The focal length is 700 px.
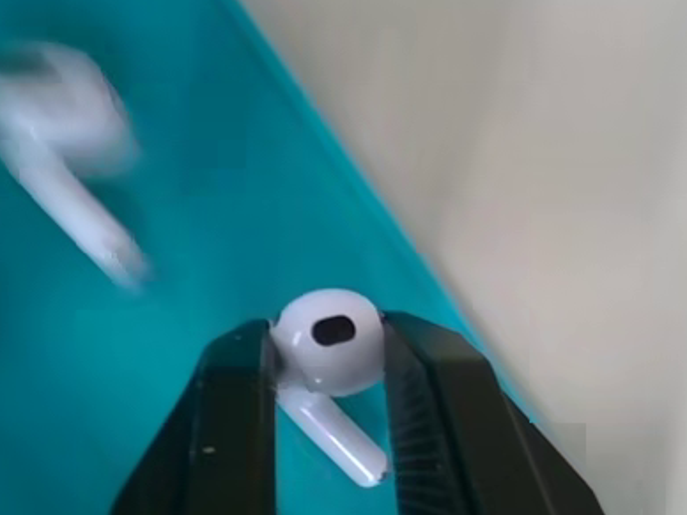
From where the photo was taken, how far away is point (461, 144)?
142mm

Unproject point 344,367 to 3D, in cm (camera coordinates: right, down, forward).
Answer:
(0.0, 1.5, 9.7)

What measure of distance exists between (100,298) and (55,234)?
14mm

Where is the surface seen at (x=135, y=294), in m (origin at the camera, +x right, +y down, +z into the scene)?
(-0.038, 0.007, 0.125)

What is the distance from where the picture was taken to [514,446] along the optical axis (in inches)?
2.64

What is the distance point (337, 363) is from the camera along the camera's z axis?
0.10 m

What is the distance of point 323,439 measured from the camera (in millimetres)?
114

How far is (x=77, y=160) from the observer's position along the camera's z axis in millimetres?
122

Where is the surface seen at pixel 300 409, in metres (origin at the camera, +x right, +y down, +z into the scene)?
(-0.007, 0.024, 0.108)

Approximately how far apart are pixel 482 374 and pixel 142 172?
7.6cm

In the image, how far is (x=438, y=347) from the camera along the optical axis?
0.267ft

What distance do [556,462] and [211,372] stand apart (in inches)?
1.44

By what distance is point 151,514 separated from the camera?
0.205ft

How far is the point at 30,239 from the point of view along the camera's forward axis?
0.12m

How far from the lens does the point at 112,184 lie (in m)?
0.12
